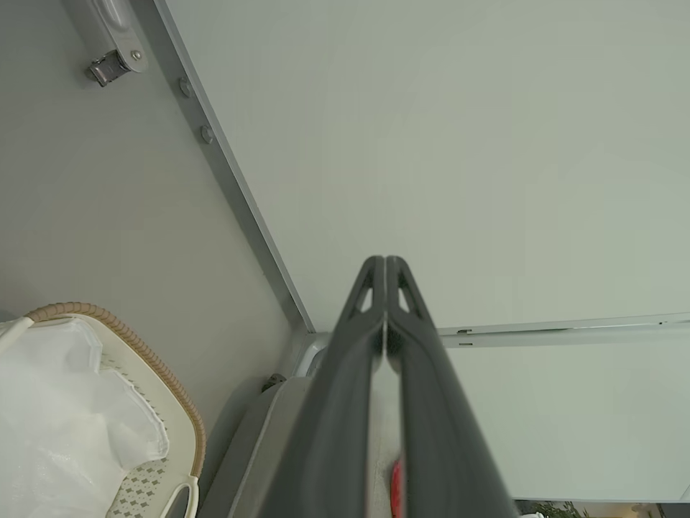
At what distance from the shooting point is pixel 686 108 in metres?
0.48

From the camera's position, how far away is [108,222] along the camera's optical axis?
54.3cm

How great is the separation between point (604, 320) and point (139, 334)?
3.124 feet

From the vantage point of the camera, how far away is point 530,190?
62.1cm

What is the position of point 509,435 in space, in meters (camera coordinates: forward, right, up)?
(1.114, 0.542, -0.579)

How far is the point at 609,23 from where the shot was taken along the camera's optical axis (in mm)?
442

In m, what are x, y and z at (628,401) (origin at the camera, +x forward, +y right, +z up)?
(0.908, 0.794, -0.403)

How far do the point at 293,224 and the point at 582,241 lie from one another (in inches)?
23.66

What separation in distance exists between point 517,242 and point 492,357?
0.37m

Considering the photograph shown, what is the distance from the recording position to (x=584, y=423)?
100.3 centimetres

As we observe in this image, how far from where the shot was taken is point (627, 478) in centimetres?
113.6

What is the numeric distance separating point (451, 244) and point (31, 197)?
67.9 centimetres

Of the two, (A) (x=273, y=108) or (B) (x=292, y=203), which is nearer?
(A) (x=273, y=108)

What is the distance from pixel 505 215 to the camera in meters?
0.66

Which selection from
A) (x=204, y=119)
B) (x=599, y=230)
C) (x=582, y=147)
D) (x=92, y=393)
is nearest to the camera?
(x=92, y=393)

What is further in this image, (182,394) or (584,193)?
(584,193)

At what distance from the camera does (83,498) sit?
420 millimetres

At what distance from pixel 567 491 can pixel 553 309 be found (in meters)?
0.97

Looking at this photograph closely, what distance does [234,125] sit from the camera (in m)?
0.67

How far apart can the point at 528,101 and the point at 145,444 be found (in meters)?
0.74

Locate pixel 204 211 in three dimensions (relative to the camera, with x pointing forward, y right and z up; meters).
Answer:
(0.733, -0.282, 0.097)

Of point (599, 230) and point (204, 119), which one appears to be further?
point (204, 119)

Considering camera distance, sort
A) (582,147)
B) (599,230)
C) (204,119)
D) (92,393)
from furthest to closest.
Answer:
(204,119) → (599,230) → (582,147) → (92,393)
